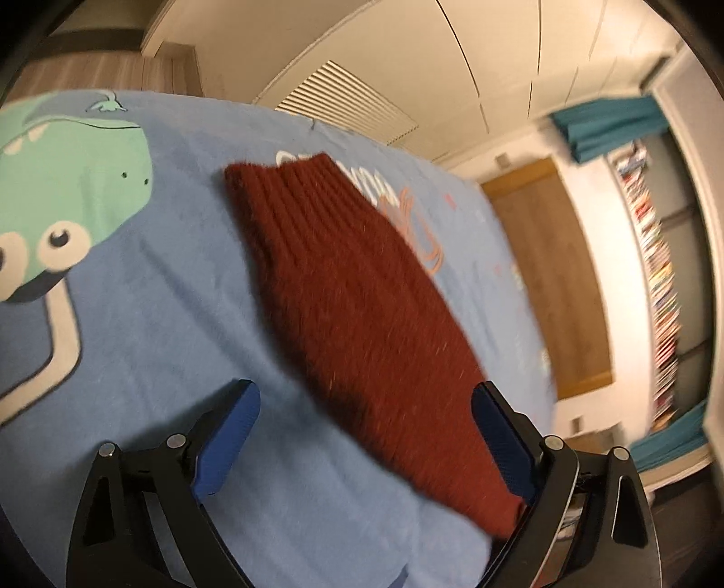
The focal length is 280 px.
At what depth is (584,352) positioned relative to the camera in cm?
138.1

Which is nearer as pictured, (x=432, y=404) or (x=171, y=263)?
(x=171, y=263)

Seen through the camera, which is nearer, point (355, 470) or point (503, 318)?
point (355, 470)

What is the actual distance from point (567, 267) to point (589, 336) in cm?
48.9

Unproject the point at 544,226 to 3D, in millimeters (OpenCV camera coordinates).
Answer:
(1067, -451, 1353)

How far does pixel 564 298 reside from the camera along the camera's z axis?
1.395 m

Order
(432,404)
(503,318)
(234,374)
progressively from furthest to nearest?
1. (503,318)
2. (432,404)
3. (234,374)

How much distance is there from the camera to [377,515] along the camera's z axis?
0.136 m

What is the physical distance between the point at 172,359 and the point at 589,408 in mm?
2341

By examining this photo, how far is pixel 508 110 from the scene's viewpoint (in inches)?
45.01

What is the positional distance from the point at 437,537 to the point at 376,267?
0.224m

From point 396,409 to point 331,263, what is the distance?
0.326ft

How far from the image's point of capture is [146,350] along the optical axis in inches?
3.24

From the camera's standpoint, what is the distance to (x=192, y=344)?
99 millimetres

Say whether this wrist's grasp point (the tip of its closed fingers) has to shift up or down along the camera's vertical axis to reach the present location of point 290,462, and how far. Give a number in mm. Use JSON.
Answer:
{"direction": "down", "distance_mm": 42}

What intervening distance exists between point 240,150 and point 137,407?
0.158 m

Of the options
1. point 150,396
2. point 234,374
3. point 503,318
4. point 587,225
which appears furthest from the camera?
point 587,225

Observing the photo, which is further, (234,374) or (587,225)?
(587,225)

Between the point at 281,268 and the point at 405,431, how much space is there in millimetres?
124

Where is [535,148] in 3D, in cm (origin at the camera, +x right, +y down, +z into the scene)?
(104.8, -94.3, 127.2)

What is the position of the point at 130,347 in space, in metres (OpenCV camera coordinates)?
(-0.088, 0.017, 0.077)

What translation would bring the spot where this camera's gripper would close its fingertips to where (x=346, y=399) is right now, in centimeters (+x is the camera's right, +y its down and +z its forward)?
(-0.9, 1.8, 1.5)

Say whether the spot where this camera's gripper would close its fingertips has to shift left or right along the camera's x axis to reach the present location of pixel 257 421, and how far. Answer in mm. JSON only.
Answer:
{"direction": "left", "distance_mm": 48}

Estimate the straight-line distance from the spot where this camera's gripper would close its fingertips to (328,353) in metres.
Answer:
0.025

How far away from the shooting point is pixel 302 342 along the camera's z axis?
0.452ft

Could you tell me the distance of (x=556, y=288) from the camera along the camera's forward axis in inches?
55.42

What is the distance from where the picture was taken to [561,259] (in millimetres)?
1348
